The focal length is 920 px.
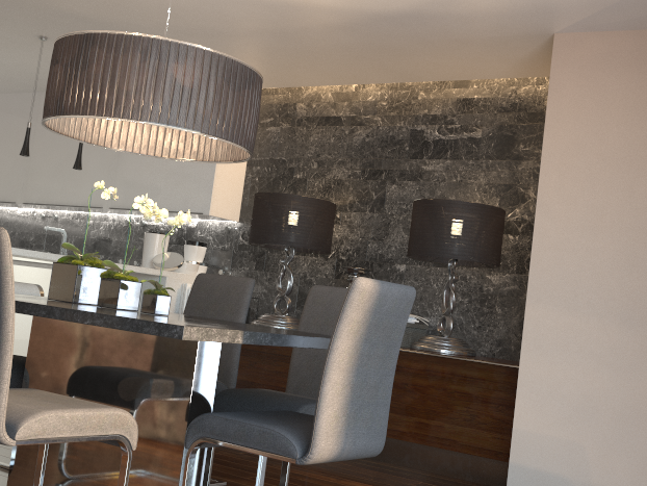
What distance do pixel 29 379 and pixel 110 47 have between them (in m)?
1.36

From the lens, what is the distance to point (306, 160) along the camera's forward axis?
22.9 feet

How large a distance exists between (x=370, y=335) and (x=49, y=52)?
4.90m

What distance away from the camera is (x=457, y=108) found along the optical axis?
6309 millimetres

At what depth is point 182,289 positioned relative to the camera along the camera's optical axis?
680 cm

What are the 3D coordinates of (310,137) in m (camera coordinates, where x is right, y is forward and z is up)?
(-0.10, 7.00, 0.80)

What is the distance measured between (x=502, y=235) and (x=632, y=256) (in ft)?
4.10

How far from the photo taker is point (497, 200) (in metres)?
6.04

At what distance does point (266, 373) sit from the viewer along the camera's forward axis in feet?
19.9

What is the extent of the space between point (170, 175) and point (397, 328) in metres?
4.67

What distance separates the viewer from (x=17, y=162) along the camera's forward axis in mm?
8428

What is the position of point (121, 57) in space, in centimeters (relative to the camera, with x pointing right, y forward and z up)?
(-70, 318, 64)

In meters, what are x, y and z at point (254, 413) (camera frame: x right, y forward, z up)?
(-0.23, 3.02, -0.56)

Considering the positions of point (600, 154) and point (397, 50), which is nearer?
point (600, 154)

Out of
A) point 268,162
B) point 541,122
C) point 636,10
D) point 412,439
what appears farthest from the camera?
point 268,162

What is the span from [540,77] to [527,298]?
1848 millimetres

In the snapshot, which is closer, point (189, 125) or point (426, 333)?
point (189, 125)

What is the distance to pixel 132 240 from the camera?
26.0ft

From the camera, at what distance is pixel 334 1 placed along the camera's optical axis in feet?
16.1

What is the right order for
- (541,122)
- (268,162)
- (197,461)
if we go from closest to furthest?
(197,461) → (541,122) → (268,162)

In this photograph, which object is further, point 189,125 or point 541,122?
point 541,122

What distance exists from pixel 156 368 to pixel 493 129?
356cm

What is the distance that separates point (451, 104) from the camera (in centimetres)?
634
